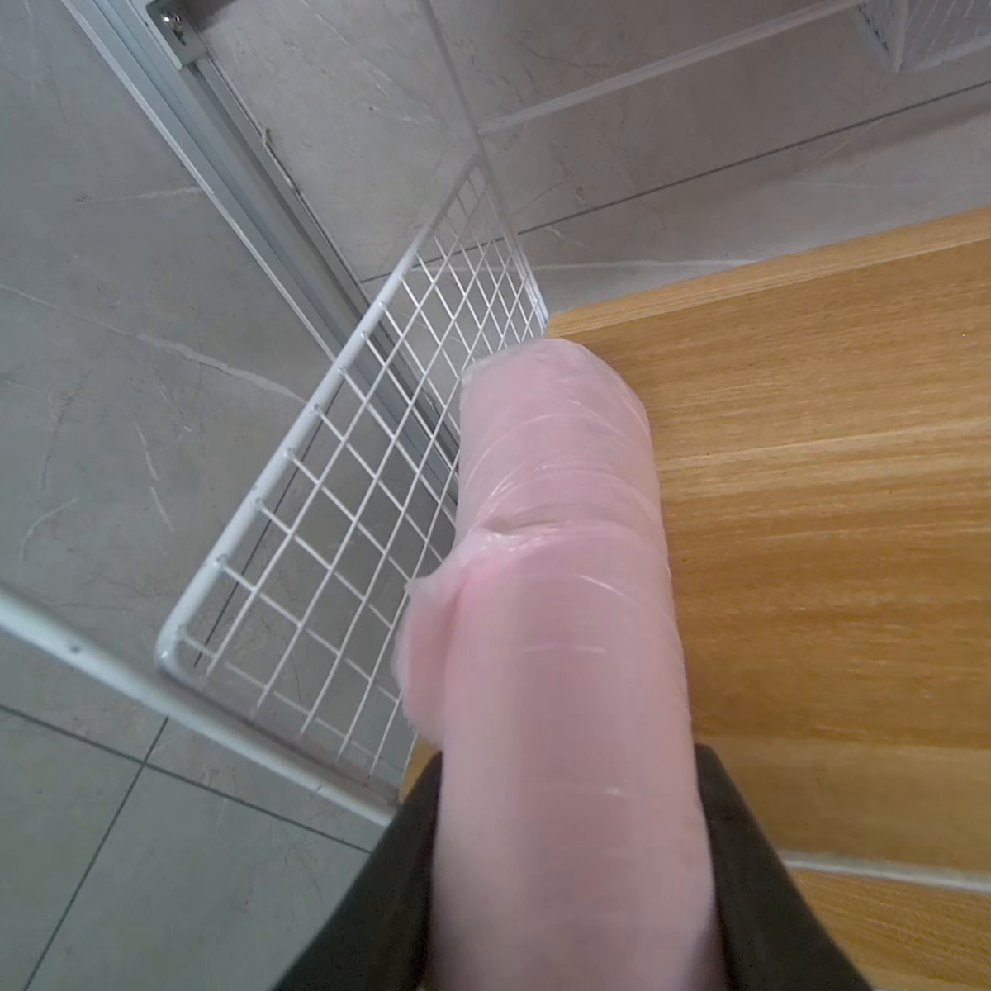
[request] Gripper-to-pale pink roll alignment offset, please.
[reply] left by 0.5 cm, up by 3.2 cm
